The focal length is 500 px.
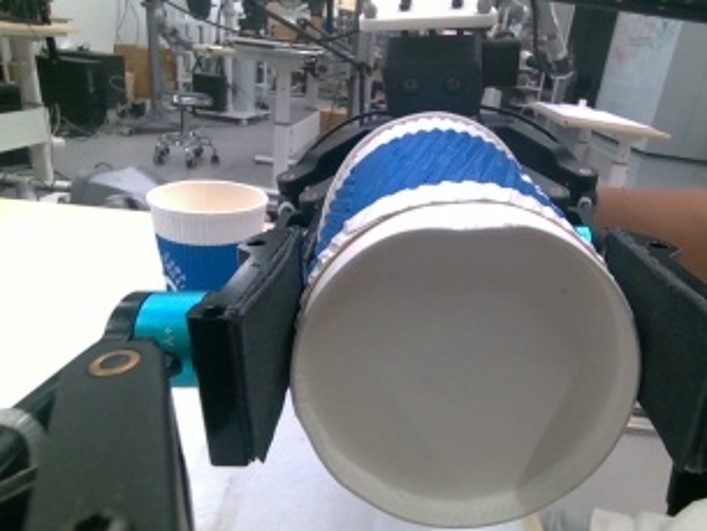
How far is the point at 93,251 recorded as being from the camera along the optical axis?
1.580 feet

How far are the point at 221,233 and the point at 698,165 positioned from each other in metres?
5.49

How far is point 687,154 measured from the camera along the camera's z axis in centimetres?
449.1

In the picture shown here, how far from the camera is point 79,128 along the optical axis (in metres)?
3.57

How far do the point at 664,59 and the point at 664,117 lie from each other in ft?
1.68

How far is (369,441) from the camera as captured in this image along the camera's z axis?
8.6cm

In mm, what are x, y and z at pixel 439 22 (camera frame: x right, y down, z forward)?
(33, -94, 191)

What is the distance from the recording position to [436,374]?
0.08 m

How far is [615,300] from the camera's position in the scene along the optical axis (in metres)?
0.07

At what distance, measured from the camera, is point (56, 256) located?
465 millimetres

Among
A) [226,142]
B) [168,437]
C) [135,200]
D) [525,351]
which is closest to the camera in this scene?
[168,437]

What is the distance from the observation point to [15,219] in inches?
21.08

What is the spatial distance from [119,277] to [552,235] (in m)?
0.43

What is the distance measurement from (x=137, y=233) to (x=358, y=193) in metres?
0.48

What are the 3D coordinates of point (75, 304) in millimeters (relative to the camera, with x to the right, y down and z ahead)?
(-203, 29, 392)

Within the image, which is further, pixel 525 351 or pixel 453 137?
pixel 453 137

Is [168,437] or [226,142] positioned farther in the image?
[226,142]

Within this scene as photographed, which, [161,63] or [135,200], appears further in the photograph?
[161,63]

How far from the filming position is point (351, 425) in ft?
0.28

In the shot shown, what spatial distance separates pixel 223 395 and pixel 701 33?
5.47 m

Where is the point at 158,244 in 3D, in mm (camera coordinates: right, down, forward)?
(-129, -14, 350)

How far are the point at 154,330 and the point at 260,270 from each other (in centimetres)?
1.9

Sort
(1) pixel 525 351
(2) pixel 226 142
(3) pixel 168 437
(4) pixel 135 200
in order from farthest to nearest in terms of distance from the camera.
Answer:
(2) pixel 226 142 → (4) pixel 135 200 → (1) pixel 525 351 → (3) pixel 168 437
